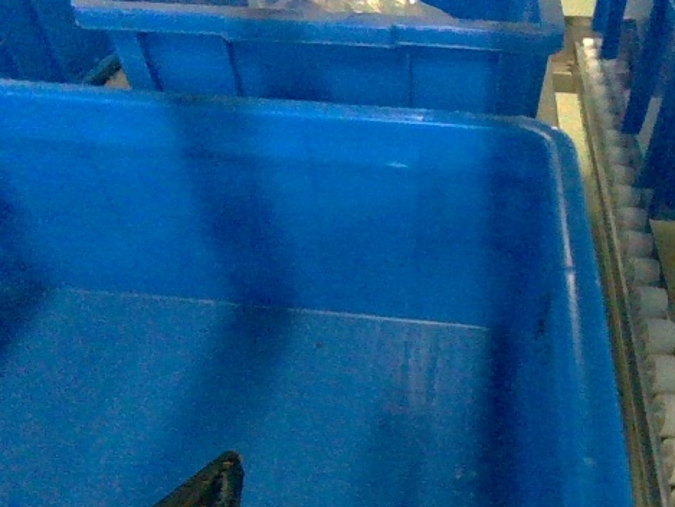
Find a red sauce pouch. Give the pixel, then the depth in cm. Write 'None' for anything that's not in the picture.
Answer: None
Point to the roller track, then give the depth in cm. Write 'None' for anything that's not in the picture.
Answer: column 665, row 414, 39.8 cm
